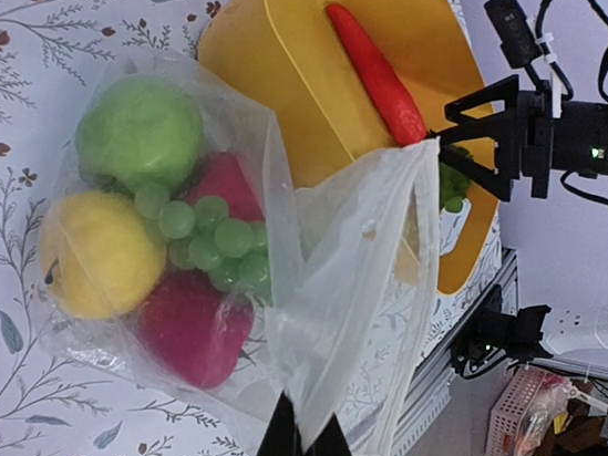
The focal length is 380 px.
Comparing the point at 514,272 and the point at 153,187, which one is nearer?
the point at 153,187

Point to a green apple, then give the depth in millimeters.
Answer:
(140, 131), 185 millimeters

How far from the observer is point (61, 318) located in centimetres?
21.5

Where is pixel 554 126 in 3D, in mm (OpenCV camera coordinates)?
(183, -72, 227)

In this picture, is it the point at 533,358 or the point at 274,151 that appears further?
the point at 533,358

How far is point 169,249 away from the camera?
19.9 centimetres

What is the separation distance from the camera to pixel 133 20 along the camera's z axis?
229 mm

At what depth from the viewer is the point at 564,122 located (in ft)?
0.730

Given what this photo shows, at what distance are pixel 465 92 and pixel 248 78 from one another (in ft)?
0.822

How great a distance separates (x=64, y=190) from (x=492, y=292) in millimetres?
684

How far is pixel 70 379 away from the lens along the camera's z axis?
8.60 inches

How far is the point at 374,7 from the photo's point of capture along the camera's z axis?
32.4 centimetres

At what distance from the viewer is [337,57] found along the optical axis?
1.162ft

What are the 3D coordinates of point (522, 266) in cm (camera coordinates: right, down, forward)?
(48.3, 8.9, 74.2)

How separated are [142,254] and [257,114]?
0.106 metres

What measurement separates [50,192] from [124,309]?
0.095 metres

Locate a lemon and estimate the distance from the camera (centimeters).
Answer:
[100,254], 17.8 centimeters

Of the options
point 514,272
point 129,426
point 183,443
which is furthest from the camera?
point 514,272

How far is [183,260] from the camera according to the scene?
0.202m
